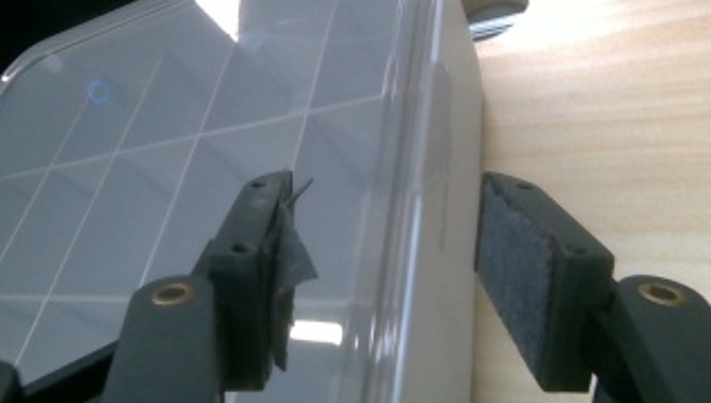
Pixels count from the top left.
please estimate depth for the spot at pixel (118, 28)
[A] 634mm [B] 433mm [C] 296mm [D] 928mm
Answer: C
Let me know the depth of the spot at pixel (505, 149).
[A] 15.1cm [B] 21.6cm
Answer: B
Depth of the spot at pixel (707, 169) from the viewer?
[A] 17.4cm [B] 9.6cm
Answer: A
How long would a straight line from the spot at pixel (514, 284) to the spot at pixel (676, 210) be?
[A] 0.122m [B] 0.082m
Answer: A
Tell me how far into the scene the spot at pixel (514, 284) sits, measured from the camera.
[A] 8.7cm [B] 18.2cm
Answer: A
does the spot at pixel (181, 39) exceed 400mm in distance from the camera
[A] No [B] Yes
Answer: A
